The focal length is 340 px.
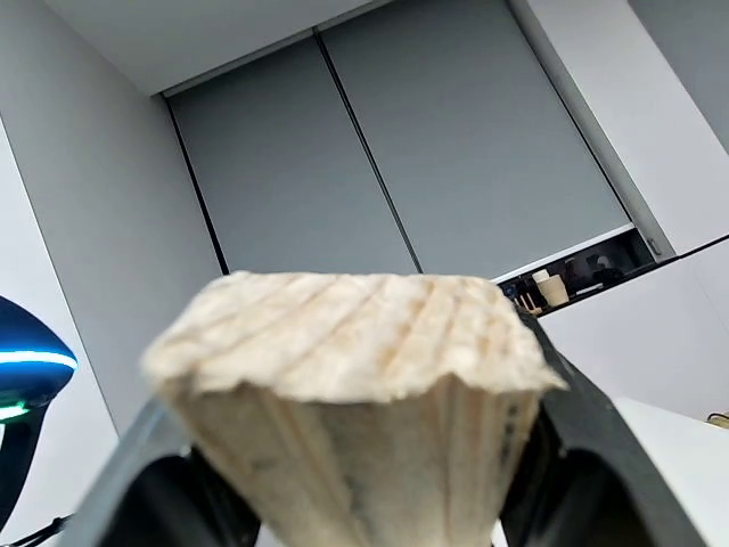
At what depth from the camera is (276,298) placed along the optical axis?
2.57 inches

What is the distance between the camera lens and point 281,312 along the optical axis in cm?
6.2

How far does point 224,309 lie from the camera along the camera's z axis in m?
0.062

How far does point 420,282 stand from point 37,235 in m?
1.088

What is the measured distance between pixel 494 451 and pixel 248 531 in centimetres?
4.7

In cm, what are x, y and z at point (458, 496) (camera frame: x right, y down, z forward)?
(1.5, 3.6, 6.0)

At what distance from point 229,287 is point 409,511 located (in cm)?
5.3

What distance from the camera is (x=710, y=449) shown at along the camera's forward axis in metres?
0.575

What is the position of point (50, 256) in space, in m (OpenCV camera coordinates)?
(-0.760, -0.072, 0.820)

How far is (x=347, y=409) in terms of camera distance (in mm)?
50

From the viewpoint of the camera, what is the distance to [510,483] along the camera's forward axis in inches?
2.40

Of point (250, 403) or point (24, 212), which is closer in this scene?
point (250, 403)

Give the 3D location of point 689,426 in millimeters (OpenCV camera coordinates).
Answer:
(627, 274, 670)

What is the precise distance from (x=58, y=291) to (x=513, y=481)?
1065 millimetres

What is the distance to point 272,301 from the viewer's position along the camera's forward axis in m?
0.065

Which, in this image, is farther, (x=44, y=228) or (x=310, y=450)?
(x=44, y=228)

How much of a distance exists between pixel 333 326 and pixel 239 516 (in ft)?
0.126

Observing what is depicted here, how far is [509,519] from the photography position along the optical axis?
6.2 centimetres

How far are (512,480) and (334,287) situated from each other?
4.7 centimetres

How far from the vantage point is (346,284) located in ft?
0.227
